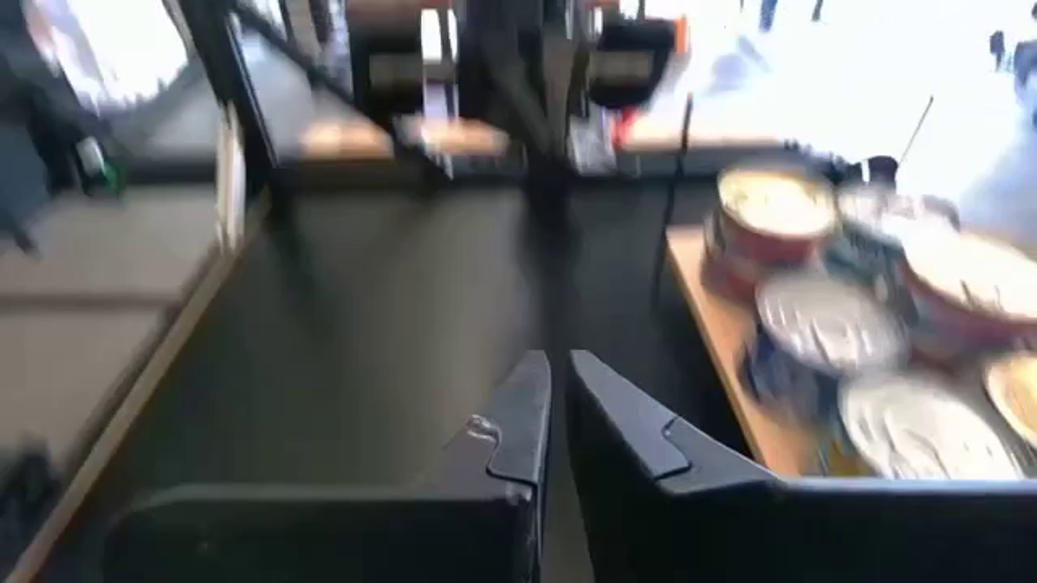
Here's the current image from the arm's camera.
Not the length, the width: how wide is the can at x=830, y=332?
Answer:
10.1 cm
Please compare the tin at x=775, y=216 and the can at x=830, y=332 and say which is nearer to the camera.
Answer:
The can
